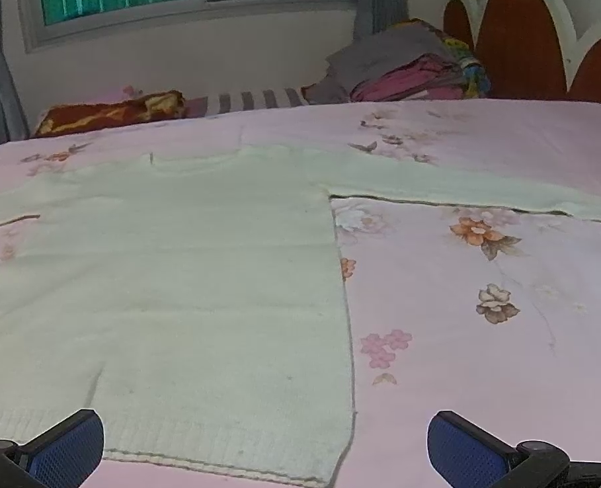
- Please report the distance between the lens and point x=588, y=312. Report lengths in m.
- about 0.38 m
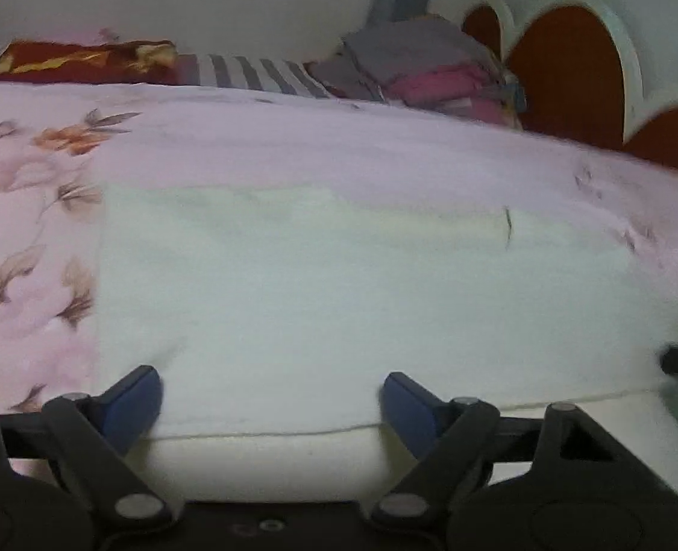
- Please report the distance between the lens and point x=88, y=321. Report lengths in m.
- about 0.16 m
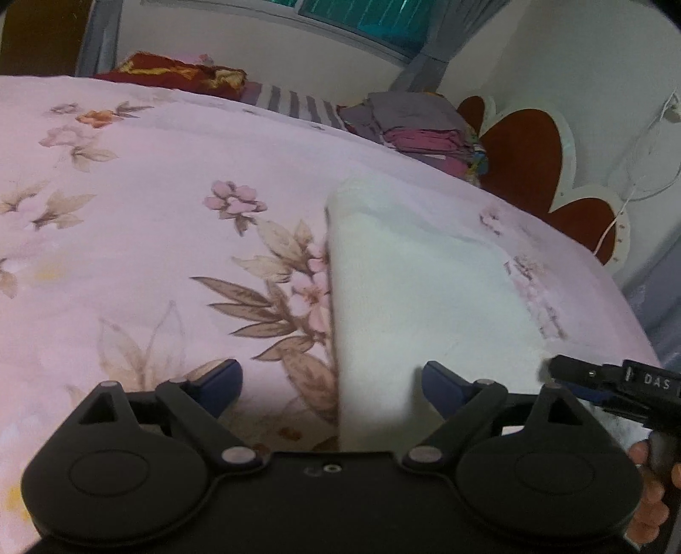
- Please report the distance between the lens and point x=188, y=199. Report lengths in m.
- about 0.21 m
